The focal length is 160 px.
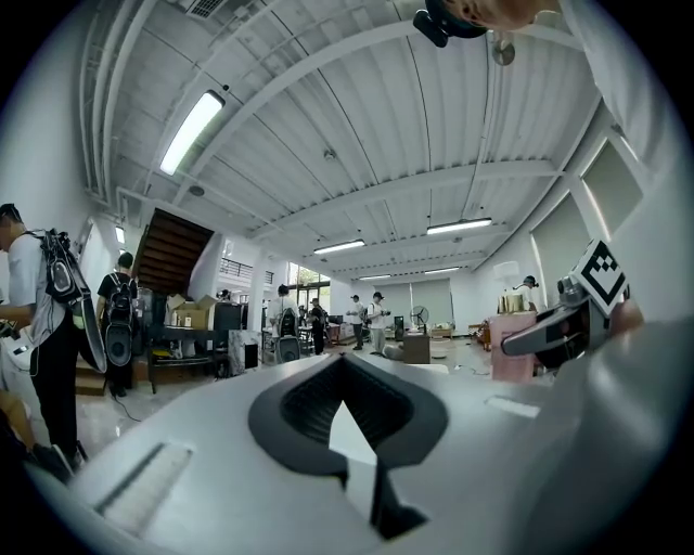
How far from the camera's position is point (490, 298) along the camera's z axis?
4.301m

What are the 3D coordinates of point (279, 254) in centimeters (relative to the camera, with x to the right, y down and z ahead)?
(-170.4, -57.0, 406.2)

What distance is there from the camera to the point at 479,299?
176.51 inches

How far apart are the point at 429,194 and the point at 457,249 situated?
9.234ft

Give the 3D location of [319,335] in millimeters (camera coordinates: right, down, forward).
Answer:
(-718, 1667, 4410)

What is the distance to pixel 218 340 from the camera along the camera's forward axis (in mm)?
2630

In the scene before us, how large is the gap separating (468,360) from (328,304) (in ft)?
14.418

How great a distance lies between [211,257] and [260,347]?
6.993 feet

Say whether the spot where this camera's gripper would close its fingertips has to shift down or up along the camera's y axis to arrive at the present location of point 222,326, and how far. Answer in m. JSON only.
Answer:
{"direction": "down", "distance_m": 0.960}

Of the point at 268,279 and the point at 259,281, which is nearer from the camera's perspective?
the point at 259,281

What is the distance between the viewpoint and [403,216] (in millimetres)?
2953

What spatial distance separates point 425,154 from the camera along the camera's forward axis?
63.68 inches

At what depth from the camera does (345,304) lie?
5.542 m

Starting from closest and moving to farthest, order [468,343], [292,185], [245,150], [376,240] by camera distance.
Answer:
[245,150]
[292,185]
[376,240]
[468,343]

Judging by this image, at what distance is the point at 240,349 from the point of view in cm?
239.4

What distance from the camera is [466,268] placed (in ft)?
15.876

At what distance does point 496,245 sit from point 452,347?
11.053 ft

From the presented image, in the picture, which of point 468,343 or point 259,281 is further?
point 468,343

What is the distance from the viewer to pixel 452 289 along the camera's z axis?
4865 mm

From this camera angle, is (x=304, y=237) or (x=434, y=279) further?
(x=434, y=279)

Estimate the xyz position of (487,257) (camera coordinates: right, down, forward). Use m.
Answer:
(4.433, -0.584, 4.153)

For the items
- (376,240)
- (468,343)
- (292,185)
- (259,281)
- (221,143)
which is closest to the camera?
(221,143)

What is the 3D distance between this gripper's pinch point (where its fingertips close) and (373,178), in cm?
241.7

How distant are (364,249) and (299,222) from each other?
2039 mm

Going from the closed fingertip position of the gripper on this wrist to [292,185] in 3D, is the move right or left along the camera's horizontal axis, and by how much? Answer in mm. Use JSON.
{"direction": "left", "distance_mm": 781}

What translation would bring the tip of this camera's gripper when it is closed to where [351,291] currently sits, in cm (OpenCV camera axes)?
(22.5, 45.6, 543.7)

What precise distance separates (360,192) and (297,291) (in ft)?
14.432
